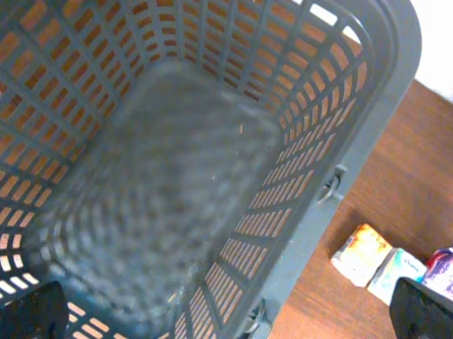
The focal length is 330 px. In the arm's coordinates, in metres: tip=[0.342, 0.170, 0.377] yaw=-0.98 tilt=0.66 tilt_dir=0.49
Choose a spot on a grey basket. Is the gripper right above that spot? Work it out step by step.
Grey basket: at (351, 120)
Where the gripper would land: (208, 259)
Error right in the picture ≈ 0.101 m
Error up in the picture ≈ 0.109 m
Picture right, in the arm's axes = (cos(yaw), sin(yaw)) = (cos(-0.98), sin(-0.98)) = (0.557, -0.830)
Picture up, in the arm's axes = (-sin(yaw), cos(yaw)) = (0.830, 0.557)
Move = error right * picture right + error up * picture up = 0.101 * (0.557, -0.830) + 0.109 * (0.830, 0.557) = (0.147, -0.023) m
Goal = tip + move = (0.342, 0.170) + (0.147, -0.023) = (0.489, 0.147) m
Length of the move = sqrt(0.147^2 + (-0.023)^2) = 0.149 m
Lined up (within 0.02 m)? 0.149 >= 0.02, so no
